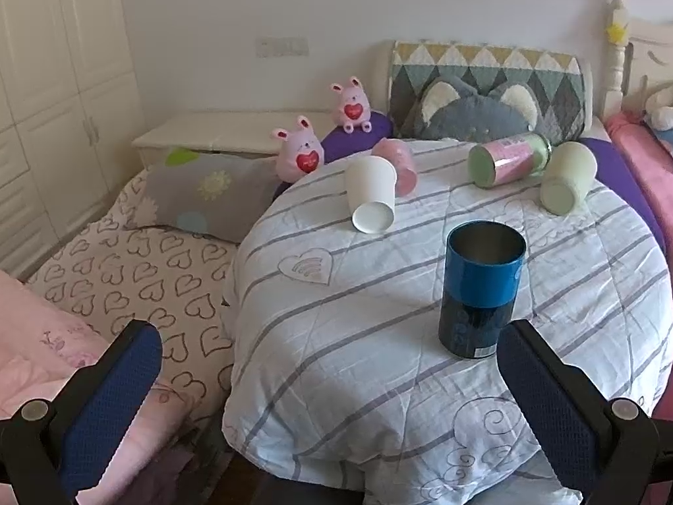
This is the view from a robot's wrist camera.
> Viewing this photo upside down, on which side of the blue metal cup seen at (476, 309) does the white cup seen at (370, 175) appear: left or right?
right
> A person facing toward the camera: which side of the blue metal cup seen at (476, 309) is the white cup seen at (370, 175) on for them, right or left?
right
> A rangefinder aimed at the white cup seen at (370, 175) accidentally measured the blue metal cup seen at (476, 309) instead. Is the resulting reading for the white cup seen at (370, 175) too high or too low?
too low
